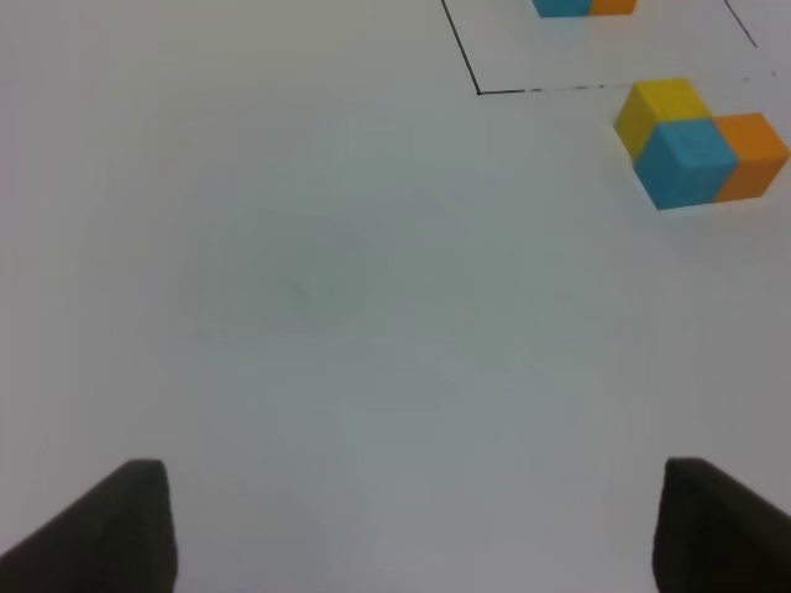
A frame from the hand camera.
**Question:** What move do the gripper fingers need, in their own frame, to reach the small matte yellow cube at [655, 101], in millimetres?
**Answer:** 161 mm to the right, 3 mm up, 393 mm forward

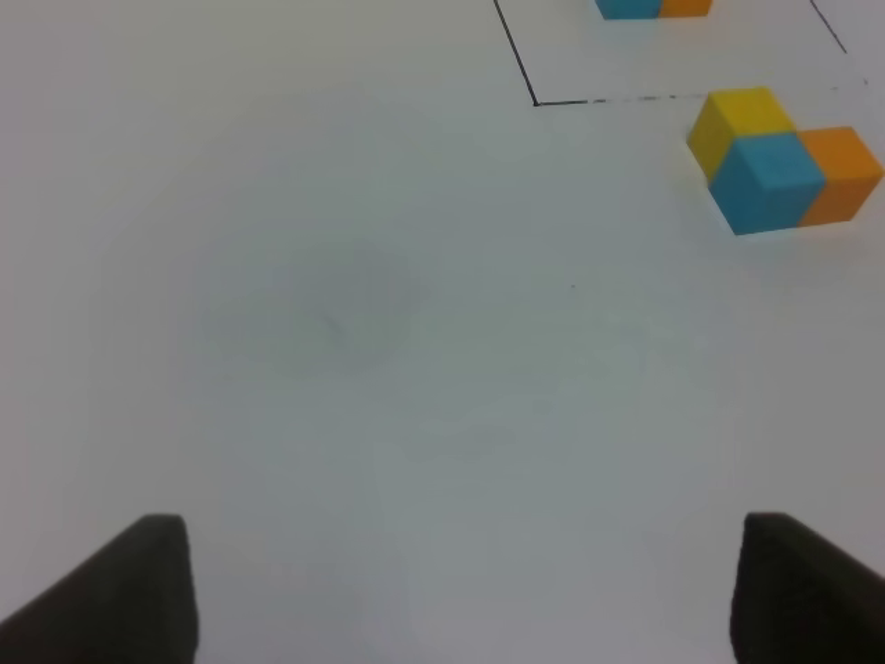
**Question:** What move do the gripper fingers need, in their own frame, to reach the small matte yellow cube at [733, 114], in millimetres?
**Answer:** 162 mm to the right, 3 mm up, 394 mm forward

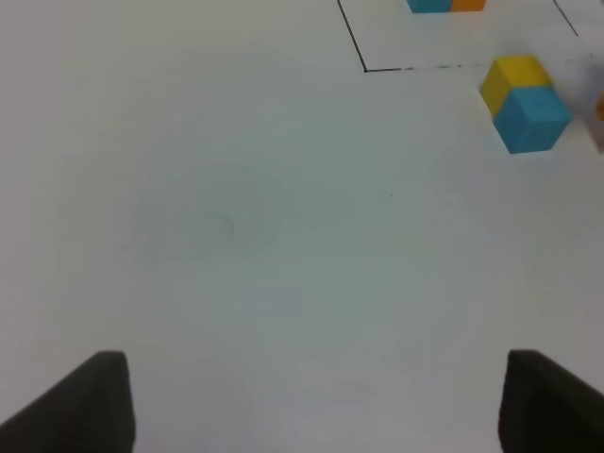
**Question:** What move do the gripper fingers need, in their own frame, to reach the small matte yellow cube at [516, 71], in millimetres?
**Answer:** 177 mm to the right, 8 mm up, 401 mm forward

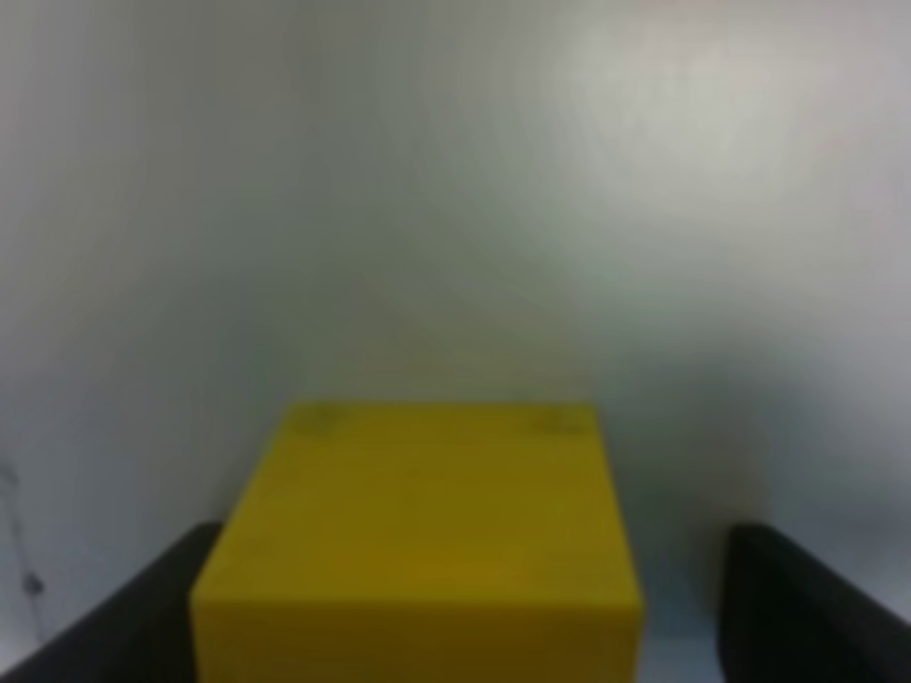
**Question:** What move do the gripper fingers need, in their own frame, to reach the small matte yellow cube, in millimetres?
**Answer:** 9 mm to the left, 22 mm up, 28 mm back

